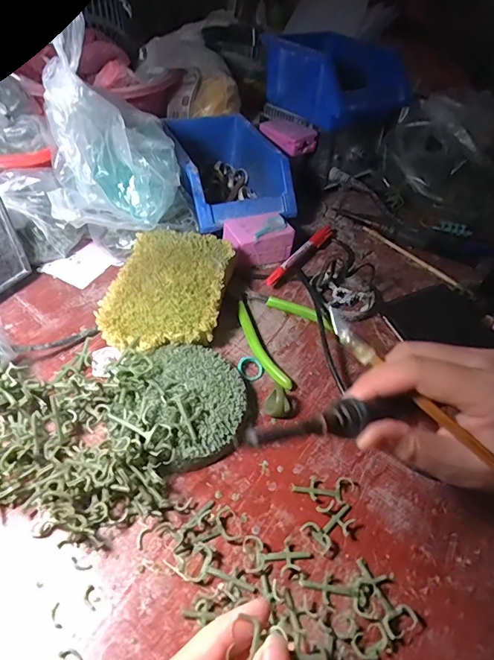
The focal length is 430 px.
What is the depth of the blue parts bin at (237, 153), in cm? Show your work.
Edge pixels: (196, 118), (217, 232)
Physical size ~ 14.4 cm
Apparent size = sqrt((217 - 196)**2 + (232 - 118)**2) = 116 px
Depth = focal length * physical size / apparent size = 430 * 14.4 / 116 = 53.4 cm
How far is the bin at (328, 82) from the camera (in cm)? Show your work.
Edge pixels: (266, 82), (409, 82)
Physical size ~ 19.2 cm
Apparent size = 409 - 266 = 143 px
Depth = focal length * physical size / apparent size = 430 * 19.2 / 143 = 57.7 cm
